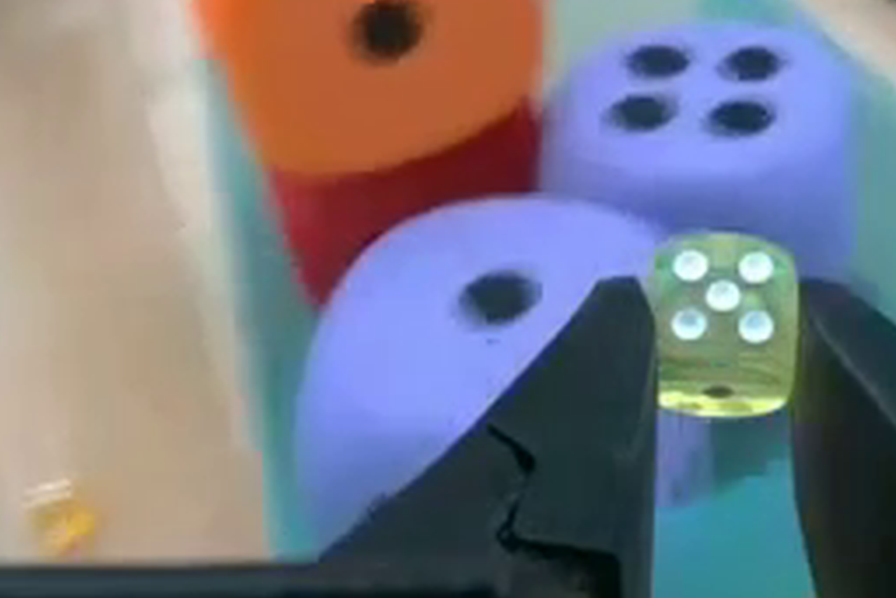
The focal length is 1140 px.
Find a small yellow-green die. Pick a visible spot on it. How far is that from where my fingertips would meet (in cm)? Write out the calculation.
Where the fingertips would meet: pixel (715, 327), depth ~ 10.9 cm
Small yellow-green die: pixel (712, 333), depth ~ 10.7 cm
Forward = object depth - fingertip depth = 10.7 - 10.9 = -0.2 cm
Right of the fingertips ~ 0.0 cm
Down from the fingertips ~ 0.0 cm
Distance = sqrt(forward**2 + right**2 + down**2) = sqrt((-0.2)**2 + 0.0**2 + 0.0**2) = 0.2 cm
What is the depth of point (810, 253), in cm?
28.4
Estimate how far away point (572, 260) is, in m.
0.252
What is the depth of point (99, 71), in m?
0.515
